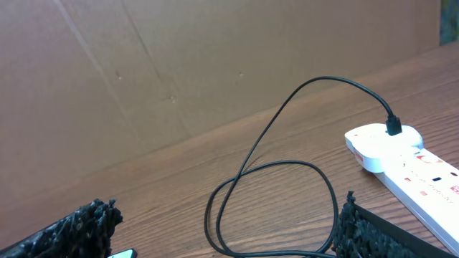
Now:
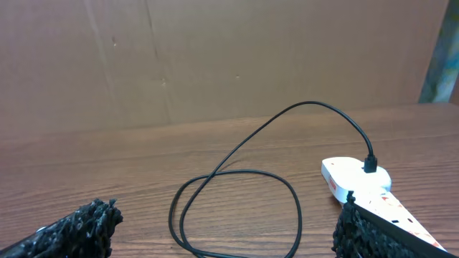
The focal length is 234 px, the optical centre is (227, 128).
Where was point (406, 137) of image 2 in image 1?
[433, 86]
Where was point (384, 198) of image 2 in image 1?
[419, 157]
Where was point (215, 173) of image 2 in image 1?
[241, 174]
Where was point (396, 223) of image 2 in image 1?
[439, 180]
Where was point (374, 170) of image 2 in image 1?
[400, 131]
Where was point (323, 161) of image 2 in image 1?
[346, 135]
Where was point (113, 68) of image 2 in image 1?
[124, 100]
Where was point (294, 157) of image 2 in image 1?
[316, 138]
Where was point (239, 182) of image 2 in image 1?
[266, 177]
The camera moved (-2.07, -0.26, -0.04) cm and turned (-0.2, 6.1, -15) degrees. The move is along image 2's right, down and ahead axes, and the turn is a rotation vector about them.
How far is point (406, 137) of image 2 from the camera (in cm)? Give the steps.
Same point in image 1: (433, 86)
Lens distortion: small
With the camera's turn undone = (433, 86) rotated by (0.2, -6.1, 15) degrees = (396, 136)
Parallax in x = 396 - 406 = -10 px
Pixels from centre = 396 - 227 = 169 px
Depth = (focal length * move right - pixels from centre * move ahead) / parallax = (234 * (-2.07) - 169 * (-0.04)) / (-10) = (-484.38 - (-6.76)) / (-10) = -477.62 / (-10) = 47.8 cm
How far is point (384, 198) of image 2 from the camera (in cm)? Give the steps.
Same point in image 1: (419, 157)
Lens distortion: small
With the camera's turn undone = (419, 157) rotated by (0.2, -6.1, 15) degrees = (368, 196)
Parallax in x = 368 - 384 = -16 px
Pixels from centre = 368 - 227 = 141 px
Depth = (focal length * move right - pixels from centre * move ahead) / parallax = (234 * (-2.07) - 141 * (-0.04)) / (-16) = (-484.38 - (-5.64)) / (-16) = -478.74 / (-16) = 29.9 cm
